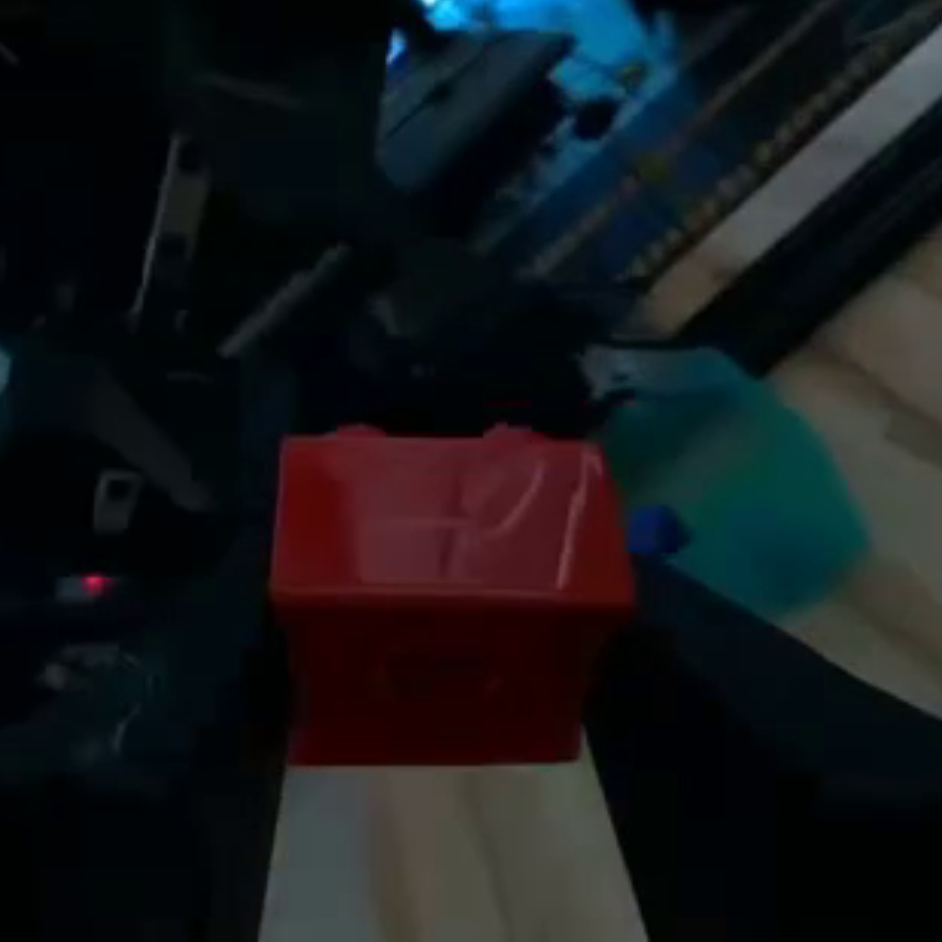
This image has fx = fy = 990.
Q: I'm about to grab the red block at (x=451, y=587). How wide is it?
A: 32 millimetres
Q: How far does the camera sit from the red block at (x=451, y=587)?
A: 83 millimetres
